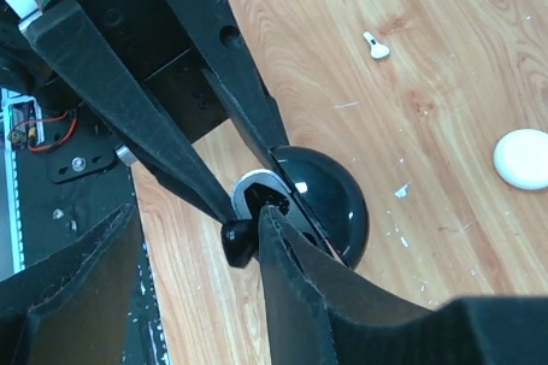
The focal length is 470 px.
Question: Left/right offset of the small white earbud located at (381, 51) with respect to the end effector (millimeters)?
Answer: right by 160 mm

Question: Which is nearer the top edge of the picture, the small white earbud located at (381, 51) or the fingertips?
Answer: the small white earbud located at (381, 51)

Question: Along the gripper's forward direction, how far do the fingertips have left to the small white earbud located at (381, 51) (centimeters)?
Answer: around 27.9 cm

